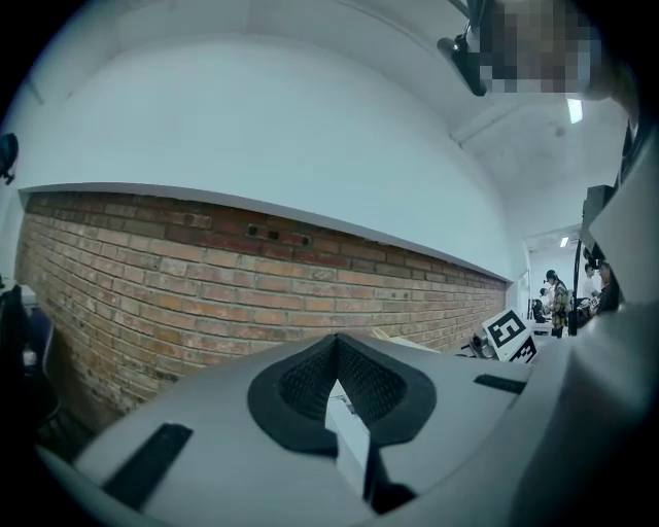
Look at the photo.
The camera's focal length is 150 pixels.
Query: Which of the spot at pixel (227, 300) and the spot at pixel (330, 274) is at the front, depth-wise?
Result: spot at pixel (227, 300)
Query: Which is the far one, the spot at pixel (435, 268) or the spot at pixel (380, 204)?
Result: spot at pixel (435, 268)
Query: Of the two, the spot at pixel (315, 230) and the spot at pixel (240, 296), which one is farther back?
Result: spot at pixel (315, 230)
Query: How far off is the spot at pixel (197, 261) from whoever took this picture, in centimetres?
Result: 43.7
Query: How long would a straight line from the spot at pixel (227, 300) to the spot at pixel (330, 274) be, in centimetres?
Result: 38.6
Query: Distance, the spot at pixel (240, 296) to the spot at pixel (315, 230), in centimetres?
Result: 37.2
